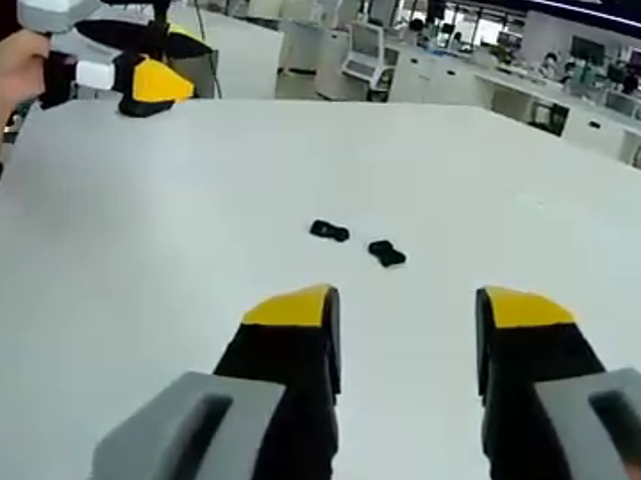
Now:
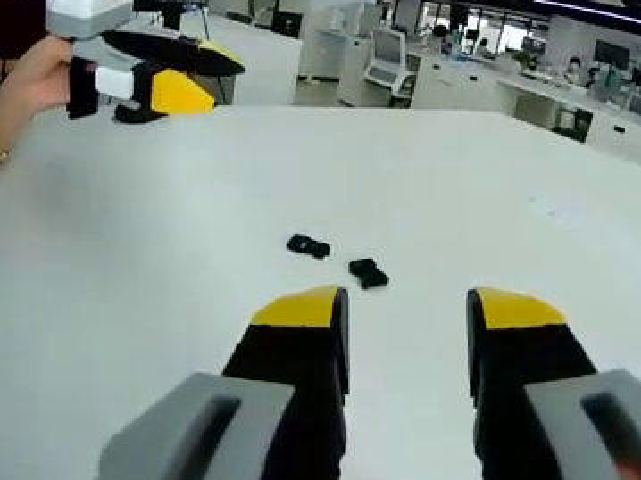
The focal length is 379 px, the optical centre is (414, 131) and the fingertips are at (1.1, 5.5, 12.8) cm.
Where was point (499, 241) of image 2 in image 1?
[492, 231]
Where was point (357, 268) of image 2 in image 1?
[376, 249]
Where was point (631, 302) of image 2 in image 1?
[617, 287]
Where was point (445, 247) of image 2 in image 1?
[445, 235]
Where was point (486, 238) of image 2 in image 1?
[481, 228]
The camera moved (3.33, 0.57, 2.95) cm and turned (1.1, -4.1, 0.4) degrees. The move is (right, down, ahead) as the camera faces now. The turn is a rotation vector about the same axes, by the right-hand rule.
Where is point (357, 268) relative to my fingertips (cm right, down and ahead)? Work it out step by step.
Match in image 1: (376, 249)
Lens distortion: small
Corrected for the turn = (376, 249) rotated by (-1.1, 4.1, -0.4) degrees = (404, 257)
Parallax in x = 404 - 357 = 47 px
Pixels from centre = 404 - 414 = -10 px
Depth = (focal length * move right - pixels from centre * move ahead) / parallax = (379 * 3.33 - (-10) * 2.95) / 47 = (1262.07 - (-29.5)) / 47 = 1291.57 / 47 = 27.5 cm
Right of the camera ≈ -4.3 cm
Down from the camera ≈ 10.5 cm
Offset = (right, down, depth) - fingertips = (-4.3, 10.5, 27.5) - (1.1, 5.5, 12.8) = (-5.4, 5.0, 14.7) cm
Between the fingers? no
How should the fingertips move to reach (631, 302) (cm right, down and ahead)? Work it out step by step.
Match in image 1: (617, 287)
Lens distortion: too large to triangulate
Depth ≈ 27.7 cm
Right of the camera ≈ 19.7 cm
Down from the camera ≈ 15.6 cm
Offset = (right, down, depth) - fingertips = (19.7, 15.6, 27.7) - (1.1, 5.5, 12.8) = (18.6, 10.1, 14.9) cm
Between the fingers? no
